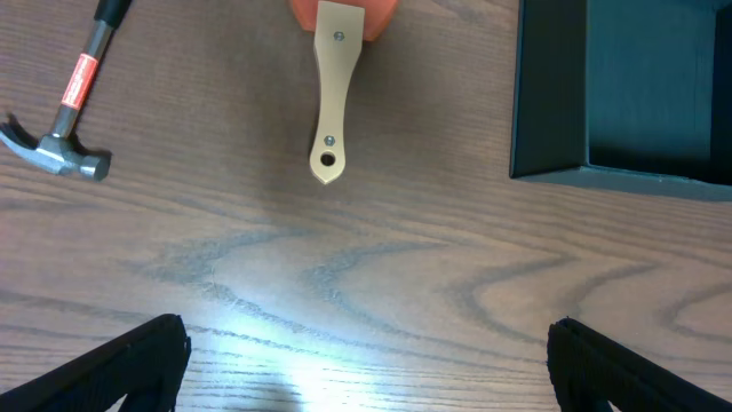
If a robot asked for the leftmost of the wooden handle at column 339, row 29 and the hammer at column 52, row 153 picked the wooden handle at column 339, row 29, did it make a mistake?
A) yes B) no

A) yes

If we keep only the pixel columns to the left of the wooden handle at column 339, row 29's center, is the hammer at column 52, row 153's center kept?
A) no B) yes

B) yes

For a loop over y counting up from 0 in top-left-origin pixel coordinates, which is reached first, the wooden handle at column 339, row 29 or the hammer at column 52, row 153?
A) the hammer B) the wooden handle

B) the wooden handle

